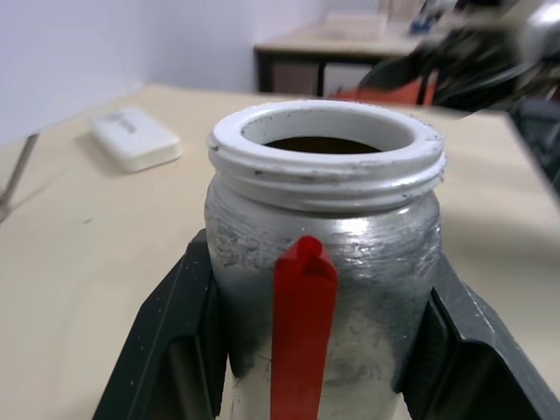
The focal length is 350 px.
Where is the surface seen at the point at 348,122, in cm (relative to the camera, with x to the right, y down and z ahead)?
(1.5, -1.9, 7.4)

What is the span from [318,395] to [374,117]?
2.21 inches

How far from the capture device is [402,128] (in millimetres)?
68

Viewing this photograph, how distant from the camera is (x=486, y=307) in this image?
0.206 ft

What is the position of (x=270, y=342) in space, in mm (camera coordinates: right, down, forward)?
(-2, 24, 62)

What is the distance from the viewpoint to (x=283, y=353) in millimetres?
60

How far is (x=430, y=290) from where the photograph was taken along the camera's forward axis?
2.48 inches

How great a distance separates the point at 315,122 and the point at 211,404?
62 millimetres

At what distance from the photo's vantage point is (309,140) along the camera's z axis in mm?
77

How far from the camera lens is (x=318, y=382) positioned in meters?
0.063

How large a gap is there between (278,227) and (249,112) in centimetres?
2.8

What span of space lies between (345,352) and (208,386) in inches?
1.04

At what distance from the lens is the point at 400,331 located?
0.061 metres

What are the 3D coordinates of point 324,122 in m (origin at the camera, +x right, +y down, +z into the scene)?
(0.010, -0.019, 0.075)

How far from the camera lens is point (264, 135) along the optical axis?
7.2cm

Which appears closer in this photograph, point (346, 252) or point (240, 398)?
point (346, 252)

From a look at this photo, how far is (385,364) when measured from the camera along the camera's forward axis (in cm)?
6.4

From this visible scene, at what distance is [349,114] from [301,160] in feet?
0.086
